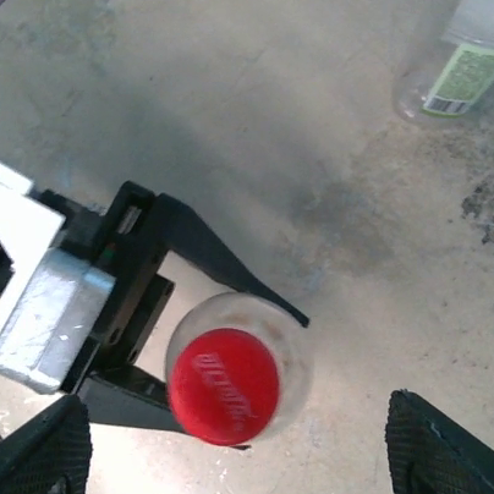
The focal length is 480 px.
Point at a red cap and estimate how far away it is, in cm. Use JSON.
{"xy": [224, 385], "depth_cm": 12.7}
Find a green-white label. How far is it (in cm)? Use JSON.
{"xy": [473, 67], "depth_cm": 29.1}
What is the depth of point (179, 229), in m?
0.22
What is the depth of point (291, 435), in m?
0.35
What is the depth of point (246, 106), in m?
0.40
